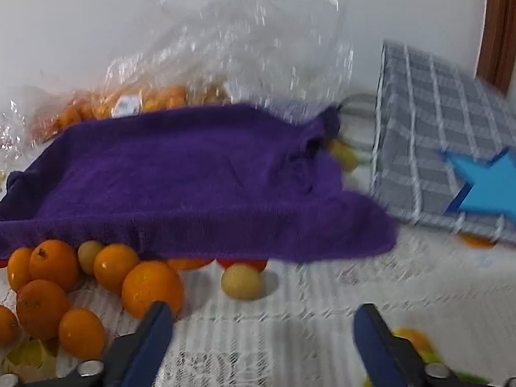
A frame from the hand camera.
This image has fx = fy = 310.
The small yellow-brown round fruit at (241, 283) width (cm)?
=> about 2.6 centimeters
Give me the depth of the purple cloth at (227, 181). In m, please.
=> about 0.285 meters
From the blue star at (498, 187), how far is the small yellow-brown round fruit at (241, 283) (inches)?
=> about 10.2 inches
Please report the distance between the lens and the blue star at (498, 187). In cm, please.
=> about 23.7 centimeters
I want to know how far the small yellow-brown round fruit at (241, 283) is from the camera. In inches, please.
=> about 7.6 inches
